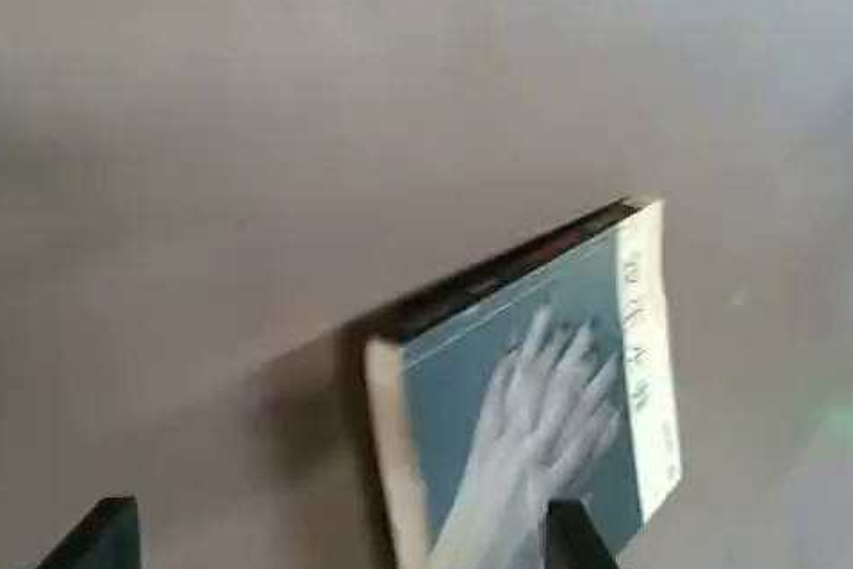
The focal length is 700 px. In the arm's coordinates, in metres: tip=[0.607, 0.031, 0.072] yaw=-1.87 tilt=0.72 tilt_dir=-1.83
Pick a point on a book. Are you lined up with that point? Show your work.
Book: pixel (520, 379)
Going straight down, the gripper lands at: (204, 437)
Gap right in the picture ≈ 0.120 m
Gap up in the picture ≈ 0.004 m
Picture right, in the arm's axes = (cos(yaw), sin(yaw)) = (cos(-1.87), sin(-1.87)) = (-0.295, -0.956)
Picture up, in the arm's axes = (-sin(yaw), cos(yaw)) = (0.956, -0.295)
Move = gap right * picture right + gap up * picture up = 0.120 * (-0.295, -0.956) + 0.004 * (0.956, -0.295) = (-0.032, -0.116) m
New position = tip + move = (0.607, 0.031) + (-0.032, -0.116) = (0.575, -0.085) m
Length of the move = sqrt((-0.032)^2 + (-0.116)^2) = 0.120 m
Lined up (within 0.02 m)? 0.120 >= 0.02, so no
